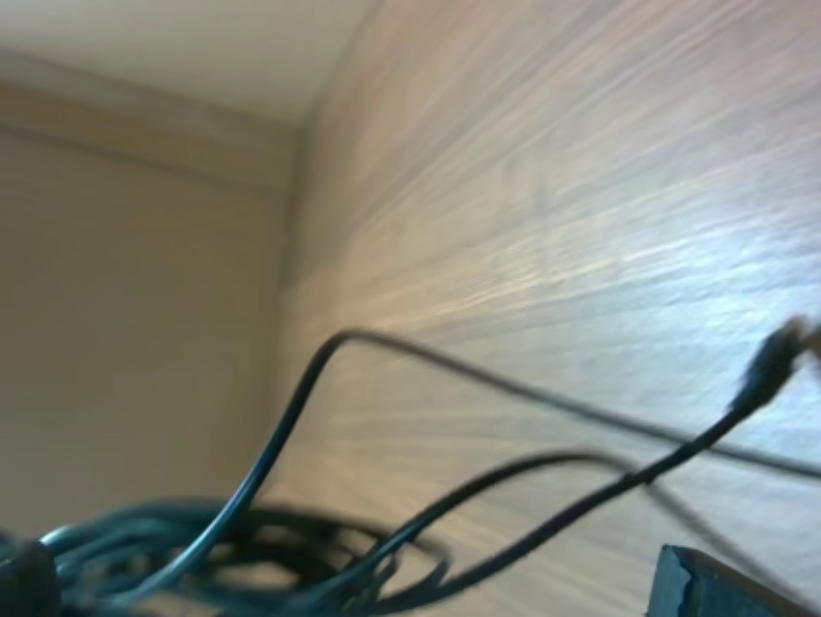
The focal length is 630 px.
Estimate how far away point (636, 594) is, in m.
0.266
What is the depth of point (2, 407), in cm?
84.8
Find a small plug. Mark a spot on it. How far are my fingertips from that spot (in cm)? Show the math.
Where the fingertips would meet: at (363, 577), depth ≈ 9.5 cm
Small plug: at (771, 366), depth ≈ 22.4 cm
Ahead = object depth − fingertip depth = 22.4 − 9.5 = 12.9 cm
Right of the fingertips ≈ 14.7 cm
Down from the fingertips ≈ -2.8 cm
Straight-line distance = √(ahead² + right² + down²) = √(12.9² + 14.7² + (-2.8)²) = 19.8 cm
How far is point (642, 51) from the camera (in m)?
0.306
